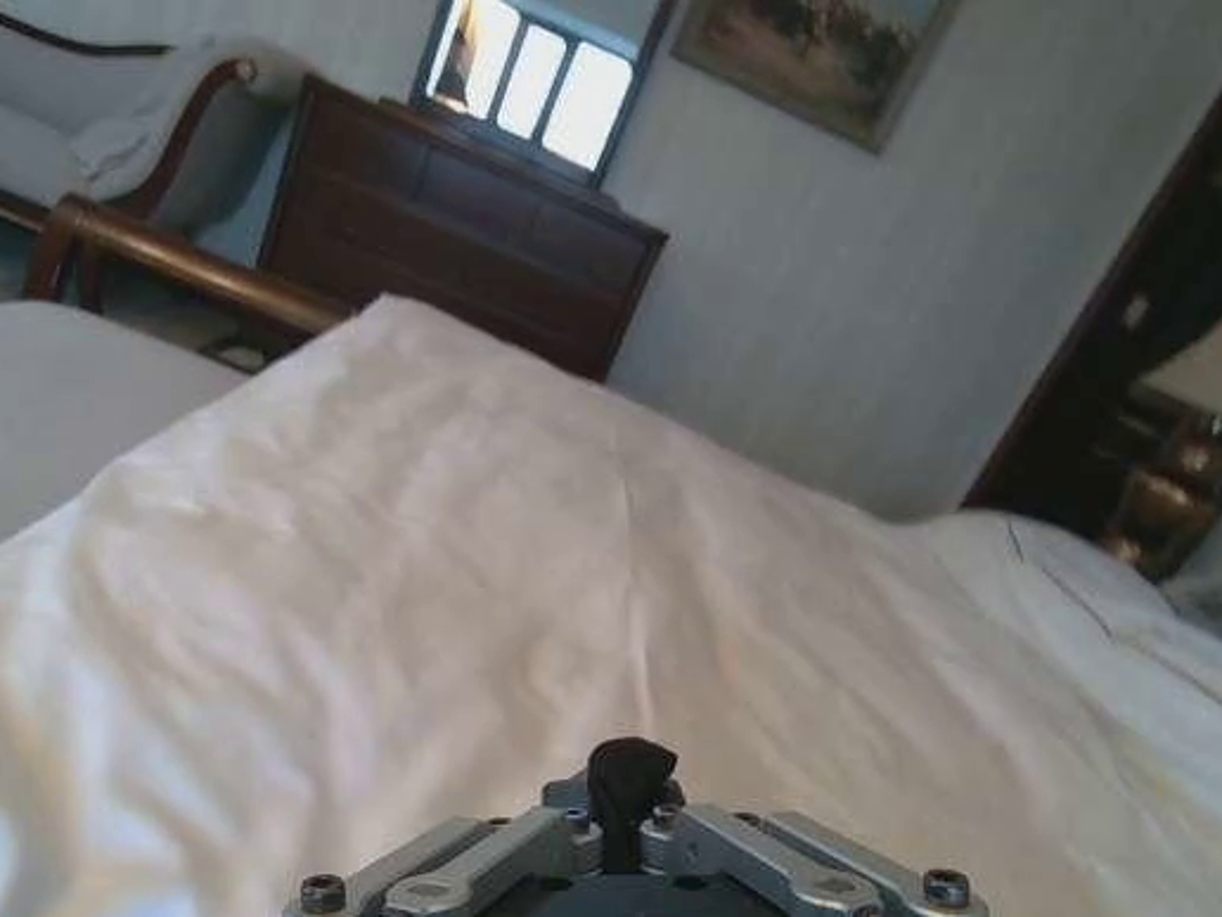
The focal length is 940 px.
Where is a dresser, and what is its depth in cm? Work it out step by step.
Position in the image: (394, 202)
Endpoints: (282, 175), (642, 287)
Apparent span = sqrt((642 - 282)^2 + (287 - 175)^2) = 377 px
Real span: about 113.2 cm
Distance from the camera = focal length * real span / apparent span = 940 * 113.2 / 377 = 282.2 cm
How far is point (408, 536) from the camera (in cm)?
73.1
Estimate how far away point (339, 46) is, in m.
3.038
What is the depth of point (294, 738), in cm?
46.6
